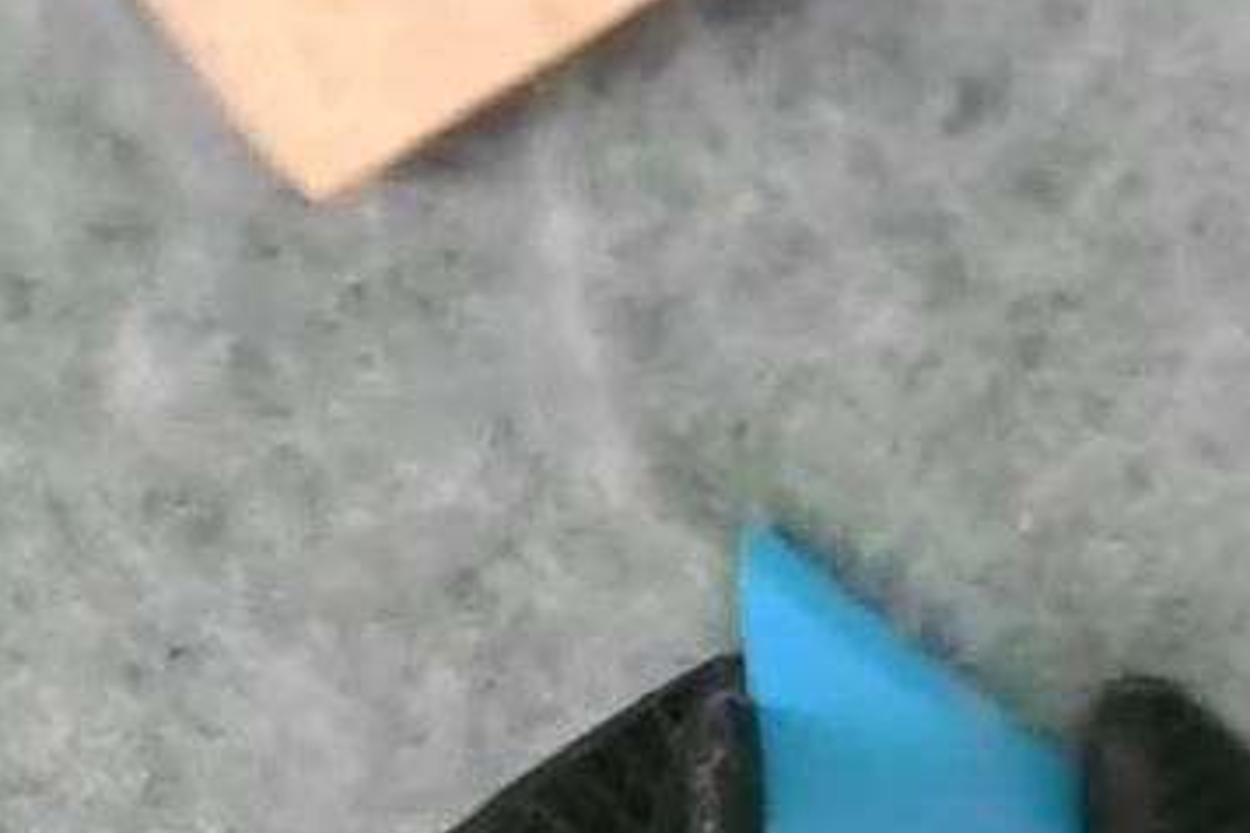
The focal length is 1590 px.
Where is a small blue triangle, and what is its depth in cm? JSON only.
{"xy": [915, 810], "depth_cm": 12.3}
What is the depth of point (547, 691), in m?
0.124
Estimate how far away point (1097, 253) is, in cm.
10.2
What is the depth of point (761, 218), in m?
0.103
